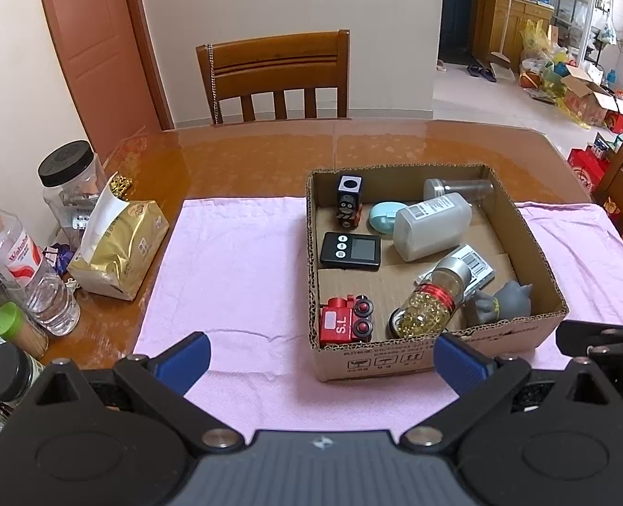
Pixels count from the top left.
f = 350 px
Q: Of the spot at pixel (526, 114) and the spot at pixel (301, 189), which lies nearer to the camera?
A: spot at pixel (301, 189)
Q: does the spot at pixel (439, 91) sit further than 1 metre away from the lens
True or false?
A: true
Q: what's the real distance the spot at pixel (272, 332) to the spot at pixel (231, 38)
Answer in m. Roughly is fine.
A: 2.0
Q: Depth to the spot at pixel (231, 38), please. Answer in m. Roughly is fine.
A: 1.8
